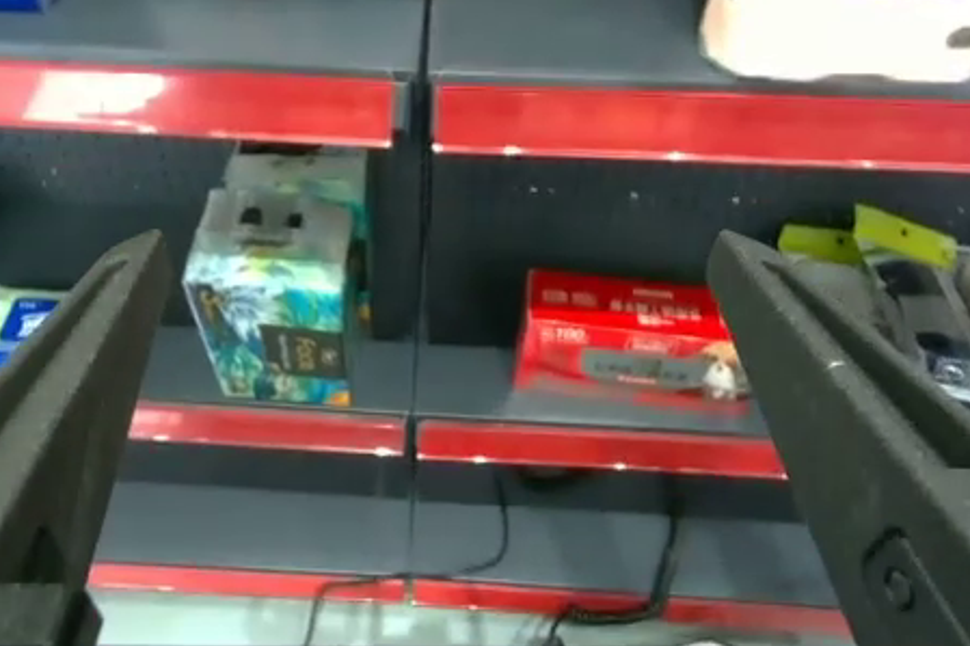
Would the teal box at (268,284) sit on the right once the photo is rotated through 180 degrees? Yes
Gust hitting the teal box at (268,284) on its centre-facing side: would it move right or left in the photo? Left
